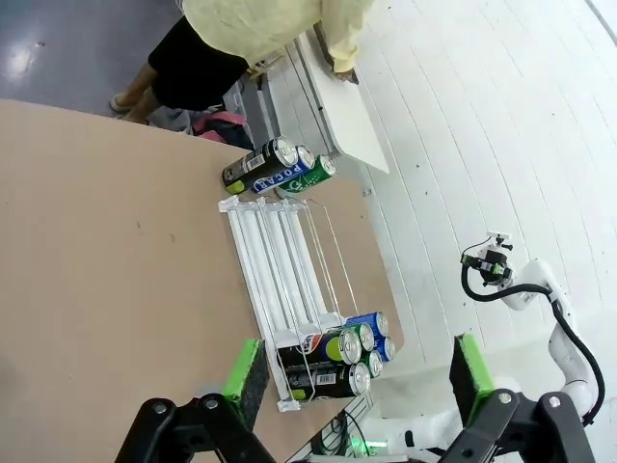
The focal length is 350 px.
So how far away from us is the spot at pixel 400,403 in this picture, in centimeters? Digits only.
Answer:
210.3
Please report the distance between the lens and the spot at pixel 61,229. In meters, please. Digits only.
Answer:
0.341
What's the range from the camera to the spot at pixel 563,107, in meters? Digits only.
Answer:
1.566
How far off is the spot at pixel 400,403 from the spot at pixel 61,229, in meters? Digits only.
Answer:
2.282
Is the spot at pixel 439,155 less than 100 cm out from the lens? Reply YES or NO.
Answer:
NO
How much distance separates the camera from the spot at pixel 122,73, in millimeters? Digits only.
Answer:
1510
